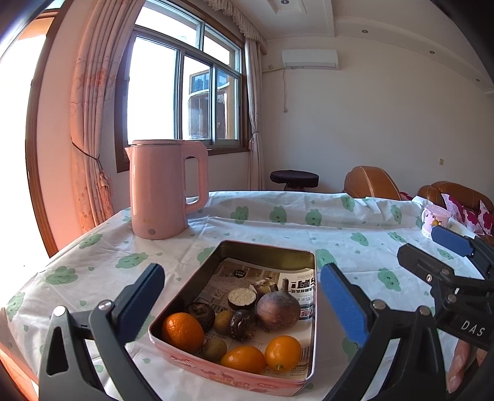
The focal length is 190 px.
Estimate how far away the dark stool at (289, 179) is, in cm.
220.9
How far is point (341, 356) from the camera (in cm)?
13.7
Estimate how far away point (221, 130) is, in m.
1.976
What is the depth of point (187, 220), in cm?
45.2
